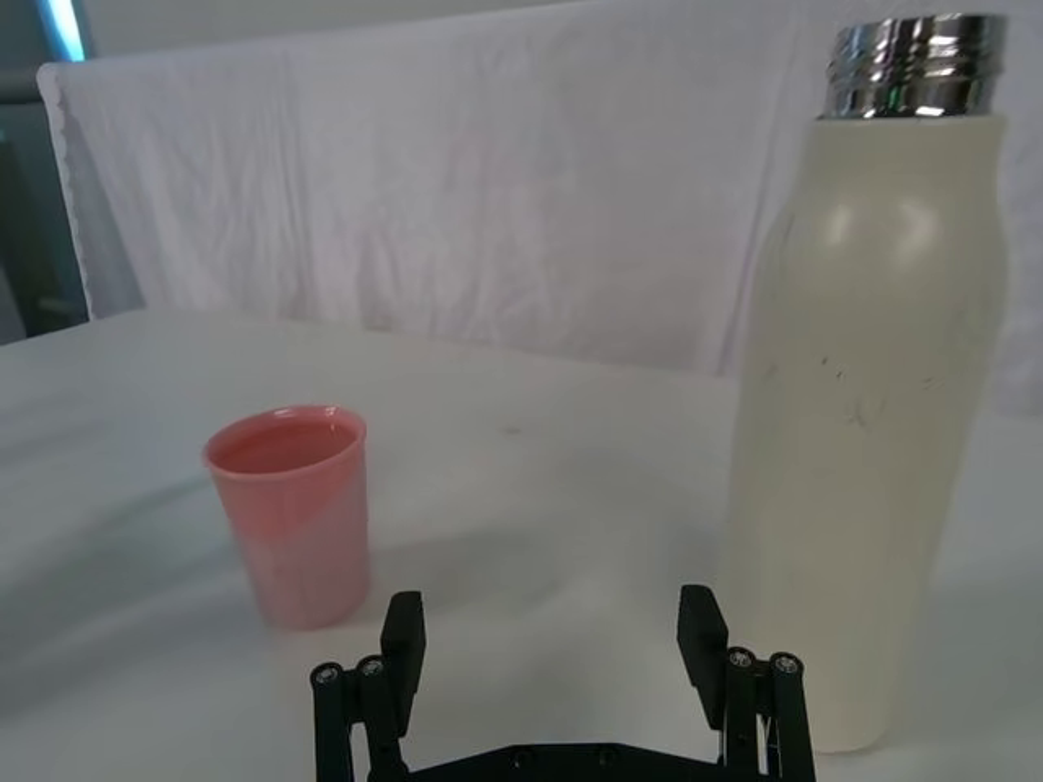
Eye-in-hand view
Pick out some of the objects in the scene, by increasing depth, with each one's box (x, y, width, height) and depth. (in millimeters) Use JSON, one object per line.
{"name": "cream metal bottle", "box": [720, 15, 286, 736], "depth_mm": 161}
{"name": "pink plastic cup", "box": [204, 406, 166, 223], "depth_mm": 252}
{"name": "white cloth", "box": [39, 0, 1004, 409], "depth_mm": 605}

